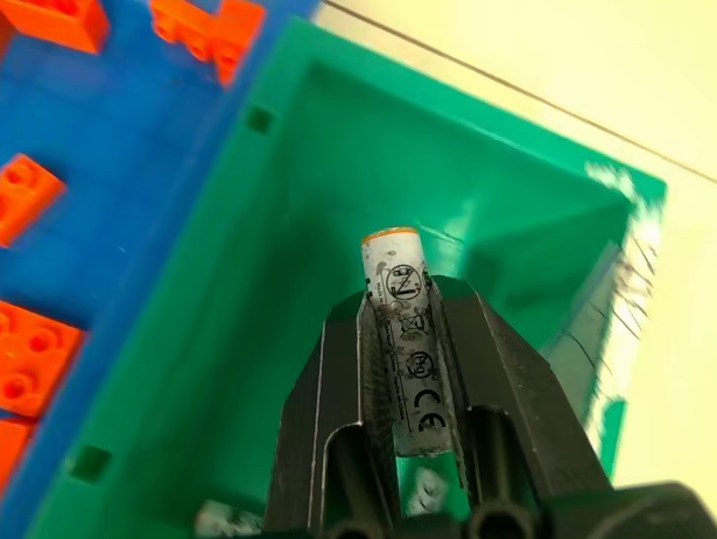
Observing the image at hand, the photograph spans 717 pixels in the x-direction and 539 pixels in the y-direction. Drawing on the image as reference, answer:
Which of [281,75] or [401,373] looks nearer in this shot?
[401,373]

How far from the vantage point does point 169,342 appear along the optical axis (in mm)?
104

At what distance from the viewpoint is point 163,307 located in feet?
0.343

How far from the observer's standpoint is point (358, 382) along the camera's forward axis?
0.225ft

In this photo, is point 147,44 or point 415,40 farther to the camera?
point 415,40

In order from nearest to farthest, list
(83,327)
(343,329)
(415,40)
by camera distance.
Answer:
(343,329)
(83,327)
(415,40)

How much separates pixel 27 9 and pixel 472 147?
0.567 feet

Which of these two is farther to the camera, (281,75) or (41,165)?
(41,165)

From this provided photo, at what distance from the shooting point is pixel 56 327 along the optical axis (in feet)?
0.505

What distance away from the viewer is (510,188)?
147mm

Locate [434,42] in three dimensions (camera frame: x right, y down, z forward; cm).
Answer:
(3.9, -11.6, 23.3)

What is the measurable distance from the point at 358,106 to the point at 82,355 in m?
0.100

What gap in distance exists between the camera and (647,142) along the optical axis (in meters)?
0.260

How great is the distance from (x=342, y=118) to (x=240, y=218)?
48 millimetres

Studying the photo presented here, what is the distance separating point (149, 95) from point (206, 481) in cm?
15.2

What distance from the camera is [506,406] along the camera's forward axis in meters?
0.062

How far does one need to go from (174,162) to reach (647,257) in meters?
0.171

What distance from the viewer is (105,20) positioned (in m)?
0.183

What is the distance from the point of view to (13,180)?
0.533 ft

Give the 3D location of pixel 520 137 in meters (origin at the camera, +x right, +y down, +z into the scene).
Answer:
(0.047, -0.038, 0.132)

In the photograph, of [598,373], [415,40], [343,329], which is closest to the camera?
[343,329]

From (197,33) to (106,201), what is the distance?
0.248ft

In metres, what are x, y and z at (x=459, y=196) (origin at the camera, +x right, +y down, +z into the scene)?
(0.035, -0.025, 0.160)
